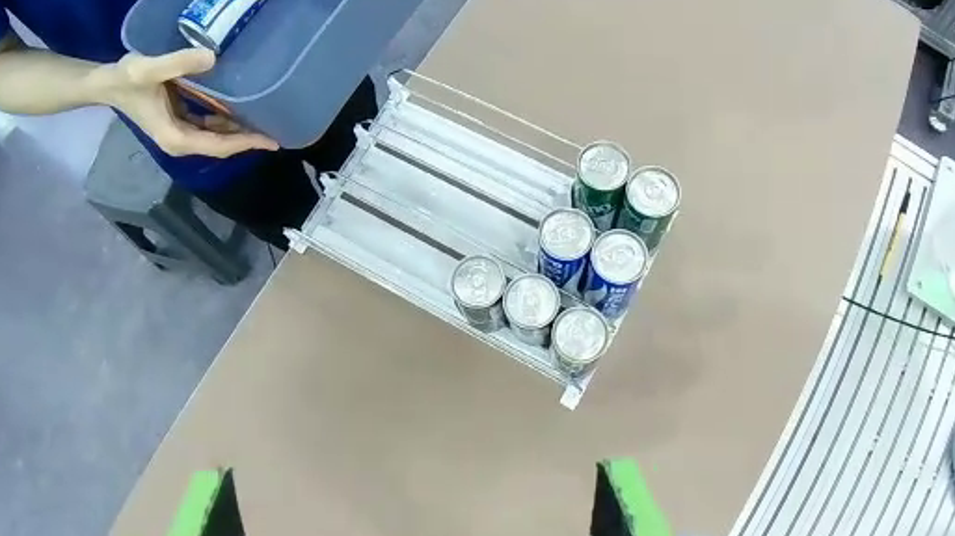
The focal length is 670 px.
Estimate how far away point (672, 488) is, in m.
0.644
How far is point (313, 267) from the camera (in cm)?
78.3
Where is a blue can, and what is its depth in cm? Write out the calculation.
Location: (566, 229)
Opposite edges: (539, 240), (587, 255)
Size in pixels = √((587 - 539)² + (255 - 240)²) = 50 px
Actual size ≈ 4.5 cm
Depth = focal length × actual size / size in pixels = 670 × 4.5 / 50 = 60.3 cm
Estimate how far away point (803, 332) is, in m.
0.665
